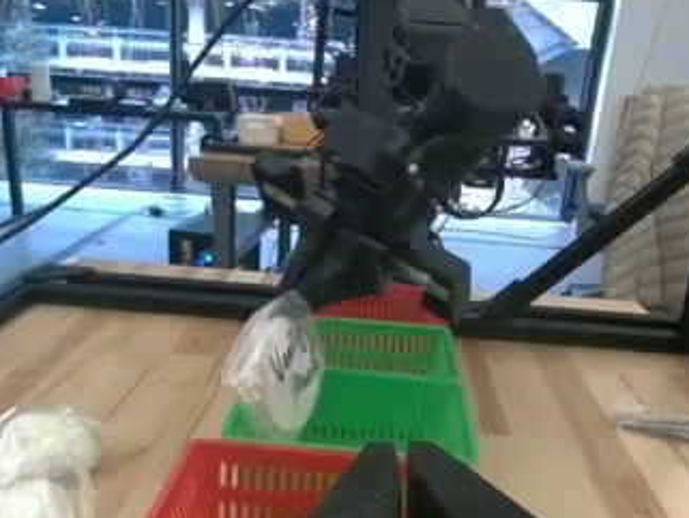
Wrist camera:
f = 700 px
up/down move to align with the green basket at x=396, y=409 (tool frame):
Down 158mm.
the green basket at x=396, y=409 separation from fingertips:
399mm.
